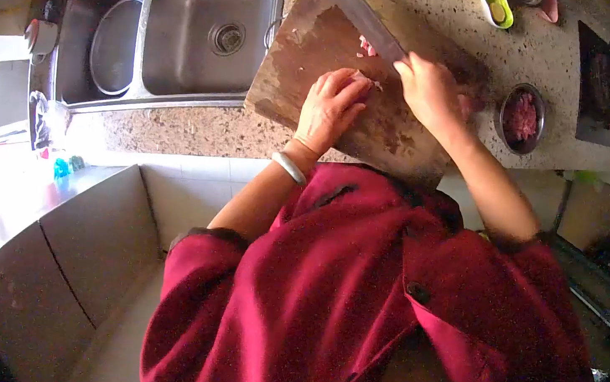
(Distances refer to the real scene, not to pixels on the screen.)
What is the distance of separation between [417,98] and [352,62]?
0.157 meters

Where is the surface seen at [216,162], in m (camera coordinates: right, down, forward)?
(-0.444, -0.131, 1.226)

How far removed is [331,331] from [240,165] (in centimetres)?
115.1

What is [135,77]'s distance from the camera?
442 mm

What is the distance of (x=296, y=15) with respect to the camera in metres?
0.351

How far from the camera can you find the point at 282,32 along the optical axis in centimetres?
36.5

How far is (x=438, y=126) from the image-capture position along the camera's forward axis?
0.872ft

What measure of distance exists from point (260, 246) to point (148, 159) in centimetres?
124.9

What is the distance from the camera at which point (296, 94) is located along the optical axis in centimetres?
40.3

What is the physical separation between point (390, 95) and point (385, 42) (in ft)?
0.305

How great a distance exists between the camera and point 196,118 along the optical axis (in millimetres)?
459

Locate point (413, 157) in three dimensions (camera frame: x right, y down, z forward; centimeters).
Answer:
(19.5, -5.8, 43.2)

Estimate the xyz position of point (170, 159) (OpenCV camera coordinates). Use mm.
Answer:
(-699, -137, 1198)

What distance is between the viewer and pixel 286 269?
0.207 metres

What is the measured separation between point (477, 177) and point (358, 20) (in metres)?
0.308

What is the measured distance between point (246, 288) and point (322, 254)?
0.070 meters

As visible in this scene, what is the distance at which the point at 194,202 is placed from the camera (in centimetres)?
133.4

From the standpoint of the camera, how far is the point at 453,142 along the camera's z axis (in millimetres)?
259
